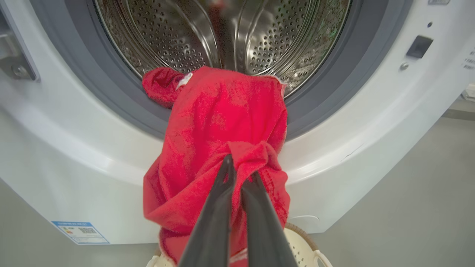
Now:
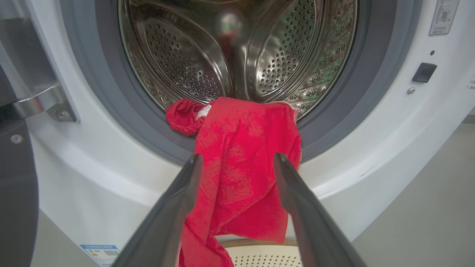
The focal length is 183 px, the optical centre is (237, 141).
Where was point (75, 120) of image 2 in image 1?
[34, 78]
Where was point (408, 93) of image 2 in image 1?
[401, 69]
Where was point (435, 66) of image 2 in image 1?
[431, 40]
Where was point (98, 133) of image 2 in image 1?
[61, 95]
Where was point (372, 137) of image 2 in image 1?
[361, 115]
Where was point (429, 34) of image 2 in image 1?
[429, 2]
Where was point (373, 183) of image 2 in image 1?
[358, 165]
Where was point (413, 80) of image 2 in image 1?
[407, 54]
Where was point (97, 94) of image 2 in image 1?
[57, 48]
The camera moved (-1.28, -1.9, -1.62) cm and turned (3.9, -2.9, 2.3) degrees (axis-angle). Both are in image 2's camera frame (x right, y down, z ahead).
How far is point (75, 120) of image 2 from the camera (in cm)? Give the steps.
In image 1: (34, 78)
Lens distortion: too large to triangulate
Depth by eye ≈ 19.6 cm
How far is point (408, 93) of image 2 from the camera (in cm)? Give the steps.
In image 1: (401, 69)
Lens distortion: too large to triangulate
Depth by eye ≈ 21.2 cm
